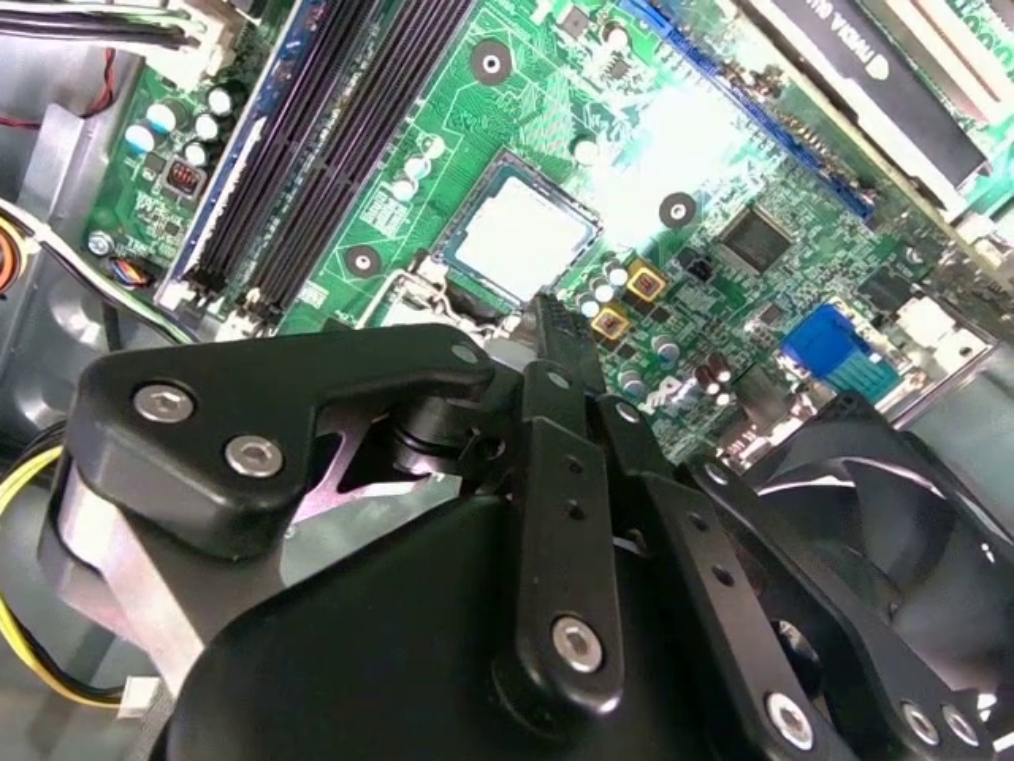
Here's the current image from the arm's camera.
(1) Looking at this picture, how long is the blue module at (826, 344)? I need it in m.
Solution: 0.037 m
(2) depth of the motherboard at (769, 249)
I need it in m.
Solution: 0.213 m
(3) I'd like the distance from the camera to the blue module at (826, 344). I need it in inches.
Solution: 8.5 in
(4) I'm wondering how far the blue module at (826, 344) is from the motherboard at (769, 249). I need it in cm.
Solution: 3.9 cm
